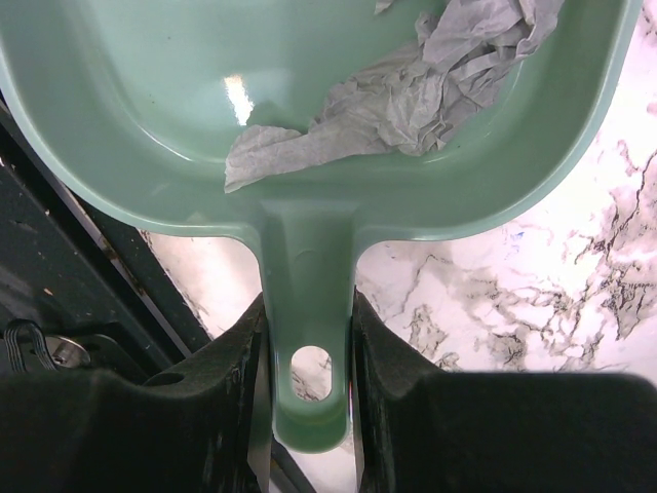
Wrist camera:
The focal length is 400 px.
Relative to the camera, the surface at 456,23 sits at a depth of 10.3 cm.
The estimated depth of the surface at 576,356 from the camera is 20.7 cm.
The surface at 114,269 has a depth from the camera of 19.9 cm.
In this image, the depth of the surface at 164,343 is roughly 23.6 cm.
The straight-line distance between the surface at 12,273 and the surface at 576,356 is 28.9 cm.
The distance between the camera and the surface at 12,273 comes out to 19.8 cm.
